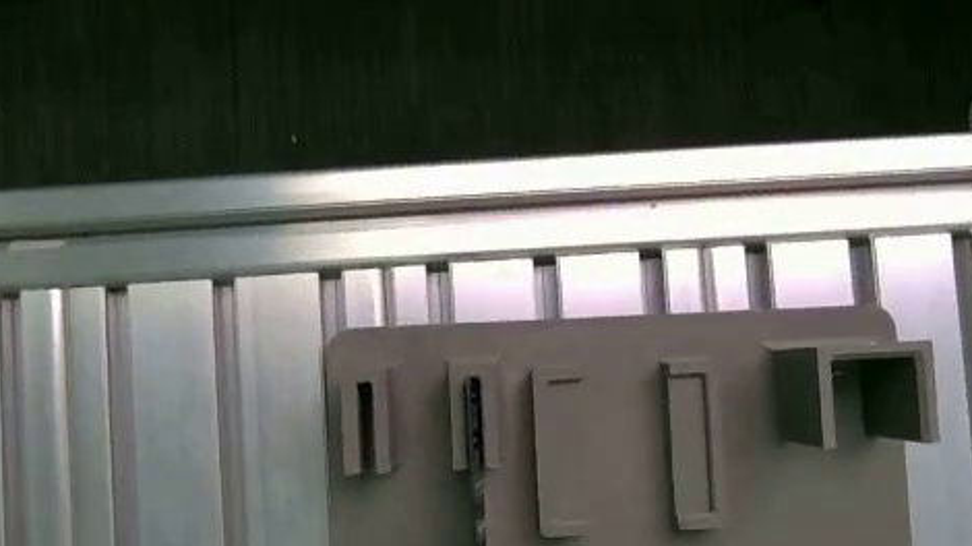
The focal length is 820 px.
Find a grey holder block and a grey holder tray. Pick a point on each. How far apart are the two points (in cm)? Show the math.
Grey holder block: at (877, 385), depth ~ 28.5 cm
Grey holder tray: at (693, 470), depth ~ 28.5 cm
Offset in the image plane ~ 7.1 cm
Depth offset = 28.5 - 28.5 = 0.0 cm
Distance = sqrt(offset in the image plane**2 + depth offset**2) = sqrt(7.1**2 + 0.0**2) = 7.1 cm
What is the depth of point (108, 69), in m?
1.120
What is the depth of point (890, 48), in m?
1.157
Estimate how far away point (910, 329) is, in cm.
30.6
